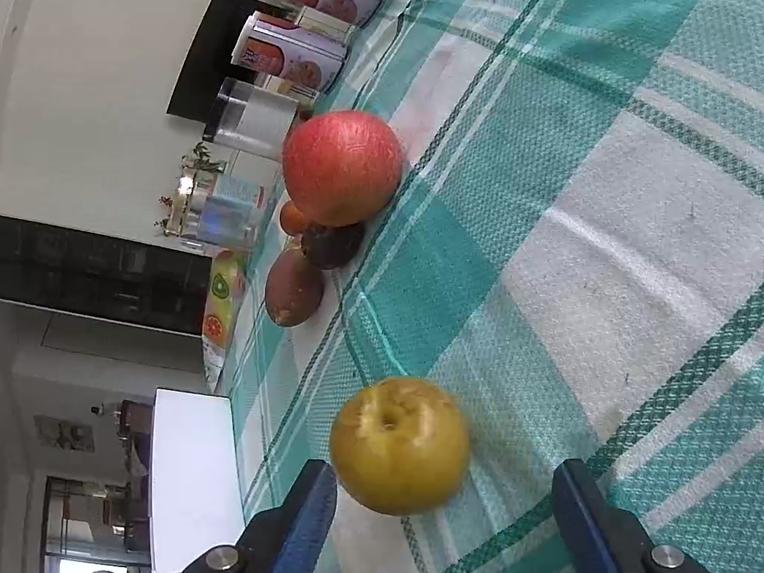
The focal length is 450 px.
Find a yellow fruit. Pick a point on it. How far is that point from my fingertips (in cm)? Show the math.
Where the fingertips would meet: at (445, 476), depth: about 12.9 cm
Yellow fruit: at (399, 444), depth: about 14.0 cm
Forward = object depth - fingertip depth = 14.0 - 12.9 = 1.1 cm
Right of the fingertips: about -1.5 cm
Down from the fingertips: about -0.8 cm
Total distance = sqrt(forward^2 + right^2 + down^2) = sqrt(1.1^2 + (-1.5)^2 + (-0.8)^2) = 2.0 cm
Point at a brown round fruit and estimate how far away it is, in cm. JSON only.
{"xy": [293, 290], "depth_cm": 28.5}
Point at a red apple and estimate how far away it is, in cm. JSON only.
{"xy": [341, 165], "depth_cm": 20.7}
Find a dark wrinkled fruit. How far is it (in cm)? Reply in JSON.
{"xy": [331, 244], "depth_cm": 26.6}
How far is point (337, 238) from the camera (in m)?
0.264
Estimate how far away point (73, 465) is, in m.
3.932
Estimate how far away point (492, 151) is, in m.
0.178
